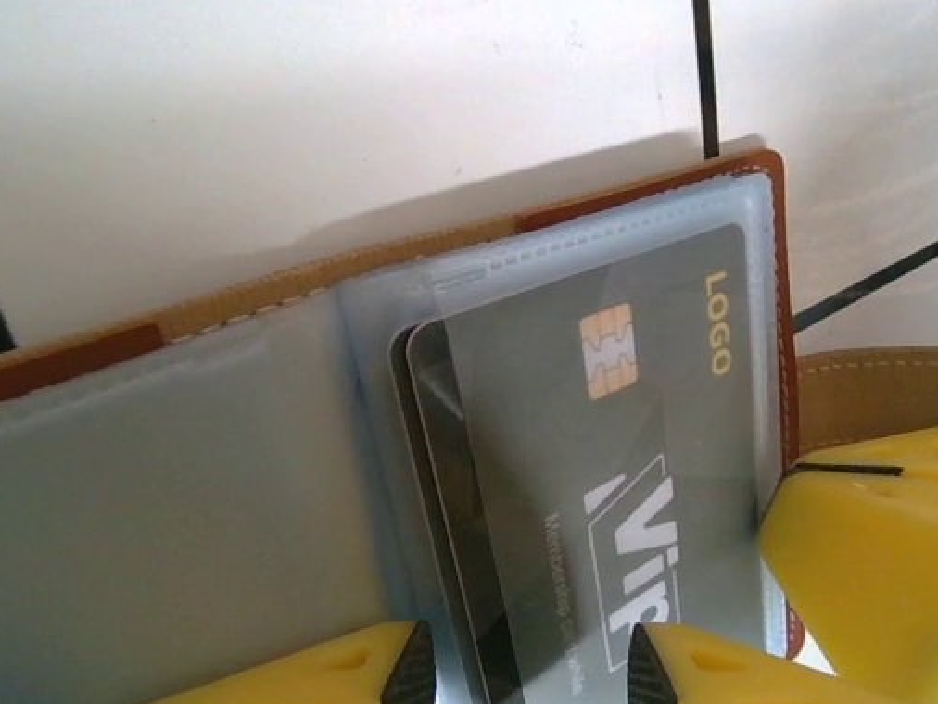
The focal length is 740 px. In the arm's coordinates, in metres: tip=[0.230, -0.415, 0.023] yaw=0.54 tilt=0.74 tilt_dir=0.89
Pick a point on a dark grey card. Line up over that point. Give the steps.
Dark grey card: at (616, 477)
Spot straight below the gripper: (524, 650)
Gap right in the image ≈ 0.015 m
Gap up in the image ≈ 0.020 m
Image right, in the arm's axes = (cos(yaw), sin(yaw)) = (cos(0.54), sin(0.54)) = (0.858, 0.514)
Image up, in the arm's axes = (-sin(yaw), cos(yaw)) = (-0.514, 0.858)
Move = gap right × image right + gap up × image up = 0.015 × (0.858, 0.514) + 0.020 × (-0.514, 0.858) = (0.003, 0.025) m
New position = tip + move = (0.230, -0.415) + (0.003, 0.025) = (0.233, -0.390) m
Length of the move = √(0.003² + 0.025²) = 0.025 m
Already lined up (within 0.02 m)? 0.025 ≥ 0.02, so no
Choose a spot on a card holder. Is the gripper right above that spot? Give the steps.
Card holder: at (152, 495)
Spot straight below the gripper: (524, 650)
Gap right in the image ≈ -0.039 m
Gap up in the image ≈ 0.028 m
Image right, in the arm's axes = (cos(yaw), sin(yaw)) = (cos(0.54), sin(0.54)) = (0.858, 0.514)
Image up, in the arm's axes = (-sin(yaw), cos(yaw)) = (-0.514, 0.858)
Move = gap right × image right + gap up × image up = -0.039 × (0.858, 0.514) + 0.028 × (-0.514, 0.858) = (-0.048, 0.004) m
New position = tip + move = (0.230, -0.415) + (-0.048, 0.004) = (0.182, -0.411) m
Length of the move = √((-0.048)² + 0.004²) = 0.048 m
Lined up (within 0.02 m)? 0.048 ≥ 0.02, so no
